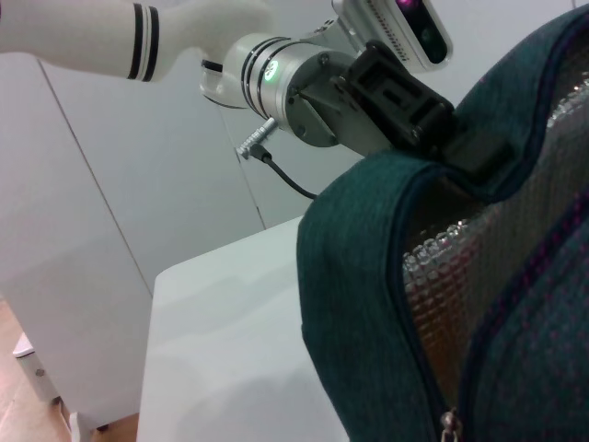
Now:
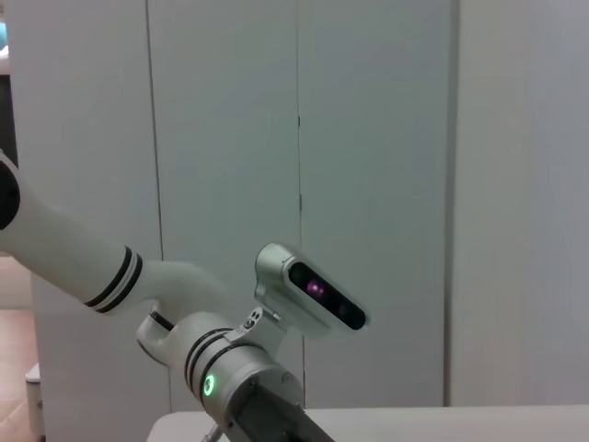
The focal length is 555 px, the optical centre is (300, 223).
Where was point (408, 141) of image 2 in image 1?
out of view
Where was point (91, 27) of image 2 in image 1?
out of view
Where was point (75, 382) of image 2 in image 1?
[65, 328]
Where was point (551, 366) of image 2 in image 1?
hidden
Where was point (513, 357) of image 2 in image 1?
hidden
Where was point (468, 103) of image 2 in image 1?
out of view
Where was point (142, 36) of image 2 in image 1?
out of view
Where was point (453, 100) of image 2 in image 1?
out of view
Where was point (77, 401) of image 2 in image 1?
[74, 344]
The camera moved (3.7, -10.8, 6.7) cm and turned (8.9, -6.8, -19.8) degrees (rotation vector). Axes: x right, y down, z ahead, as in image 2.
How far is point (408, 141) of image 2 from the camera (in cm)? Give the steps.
In image 1: out of view, so can't triangulate
Depth ≈ 128.3 cm
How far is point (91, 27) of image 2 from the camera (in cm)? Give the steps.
In image 1: out of view, so can't triangulate
Depth ≈ 132.6 cm
